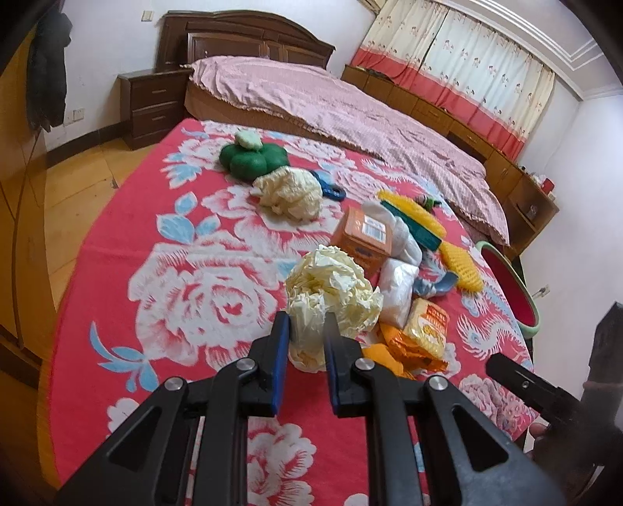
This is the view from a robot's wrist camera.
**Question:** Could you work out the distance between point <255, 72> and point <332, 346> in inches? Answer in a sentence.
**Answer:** distance from point <255, 72> to point <332, 346> is roughly 65.5 inches

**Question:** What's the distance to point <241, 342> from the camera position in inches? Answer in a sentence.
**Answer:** Point <241, 342> sits 6.1 inches from the camera.

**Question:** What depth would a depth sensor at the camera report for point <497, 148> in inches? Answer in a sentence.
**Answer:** The camera sees point <497, 148> at a depth of 84.4 inches.

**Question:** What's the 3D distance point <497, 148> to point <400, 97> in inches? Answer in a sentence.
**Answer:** The estimated distance from point <400, 97> to point <497, 148> is 57.2 inches.

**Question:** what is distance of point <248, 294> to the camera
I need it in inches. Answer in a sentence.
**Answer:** In this image, the depth of point <248, 294> is roughly 7.1 inches.

